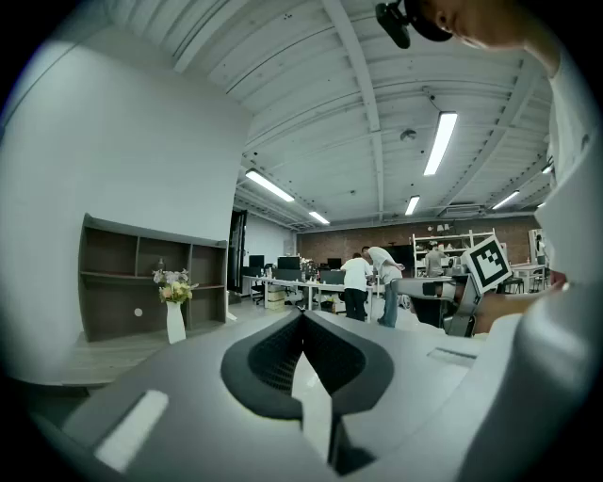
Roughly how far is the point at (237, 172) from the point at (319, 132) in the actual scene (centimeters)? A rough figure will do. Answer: ~127 cm
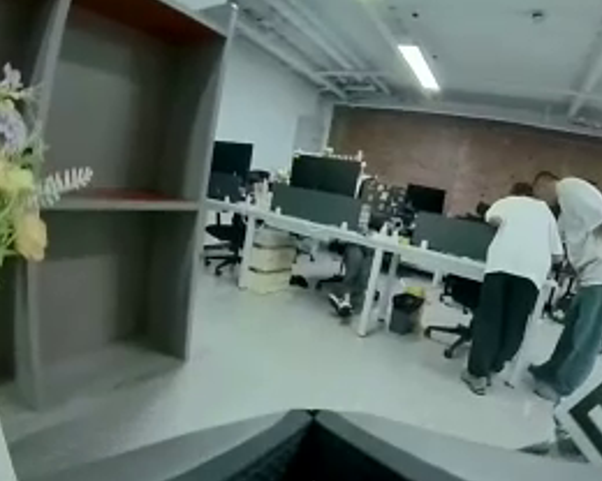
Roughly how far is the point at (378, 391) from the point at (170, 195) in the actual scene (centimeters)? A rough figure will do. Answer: ~171 cm
